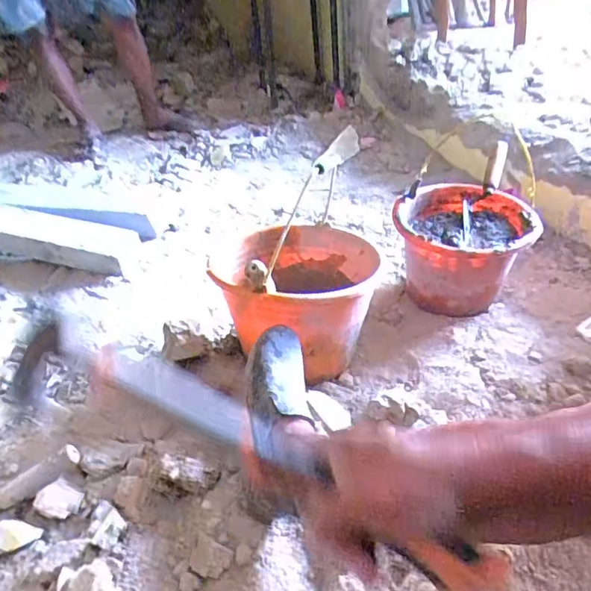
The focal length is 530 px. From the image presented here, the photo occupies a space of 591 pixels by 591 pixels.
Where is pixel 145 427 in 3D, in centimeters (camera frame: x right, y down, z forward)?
(-24.6, 21.8, 86.7)

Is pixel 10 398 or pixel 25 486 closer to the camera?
pixel 25 486

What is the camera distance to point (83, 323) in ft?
3.772

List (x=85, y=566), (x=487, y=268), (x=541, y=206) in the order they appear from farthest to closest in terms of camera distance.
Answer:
1. (x=541, y=206)
2. (x=487, y=268)
3. (x=85, y=566)

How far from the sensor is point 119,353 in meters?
1.045

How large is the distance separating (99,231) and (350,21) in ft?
3.404

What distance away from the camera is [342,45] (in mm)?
1762

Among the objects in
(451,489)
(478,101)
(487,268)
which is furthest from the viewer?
(478,101)

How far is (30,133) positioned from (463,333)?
2.063 metres

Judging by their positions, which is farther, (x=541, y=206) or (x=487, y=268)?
(x=541, y=206)

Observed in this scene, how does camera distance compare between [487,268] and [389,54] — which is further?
[389,54]

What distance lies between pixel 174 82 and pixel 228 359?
1455 millimetres

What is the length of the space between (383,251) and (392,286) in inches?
7.18

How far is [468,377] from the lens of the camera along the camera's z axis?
92.5 centimetres

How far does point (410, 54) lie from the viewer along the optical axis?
6.192ft

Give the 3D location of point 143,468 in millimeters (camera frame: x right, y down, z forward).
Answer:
(-221, 253, 768)

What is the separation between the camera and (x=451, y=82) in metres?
1.694

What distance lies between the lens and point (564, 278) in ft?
3.677

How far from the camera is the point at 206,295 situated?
122.1 cm

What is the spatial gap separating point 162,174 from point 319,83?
25.60 inches

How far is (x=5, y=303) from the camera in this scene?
1227mm

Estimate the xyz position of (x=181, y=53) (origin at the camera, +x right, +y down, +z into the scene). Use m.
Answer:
(-0.425, -0.904, 1.967)

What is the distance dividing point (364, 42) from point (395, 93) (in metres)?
0.203
